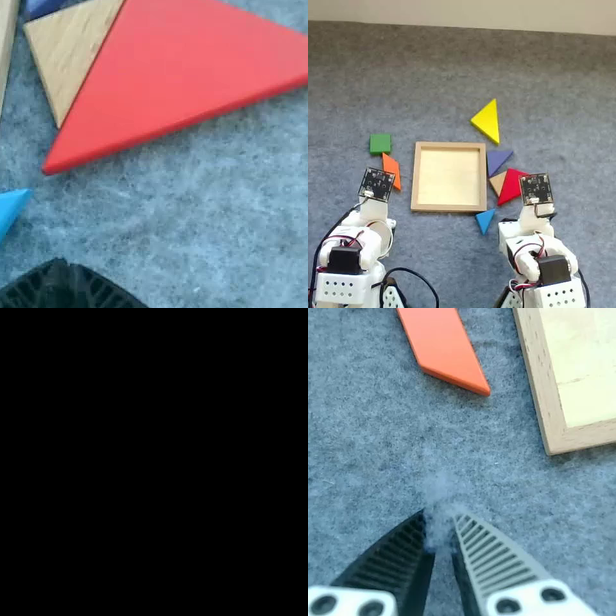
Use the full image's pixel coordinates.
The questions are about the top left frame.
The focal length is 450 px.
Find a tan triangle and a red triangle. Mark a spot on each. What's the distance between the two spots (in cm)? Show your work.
Tan triangle: pixel (71, 52), depth ≈ 13.3 cm
Red triangle: pixel (186, 78), depth ≈ 12.8 cm
Difference in the image plane ≈ 3.4 cm
Depth difference = 13.3 - 12.8 = 0.5 cm
Distance = sqrt(difference in the image plane^2 + depth difference^2) = sqrt(3.4^2 + 0.5^2) = 3.4 cm
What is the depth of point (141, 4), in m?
0.133
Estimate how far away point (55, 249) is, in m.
0.135
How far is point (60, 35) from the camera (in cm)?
13.4
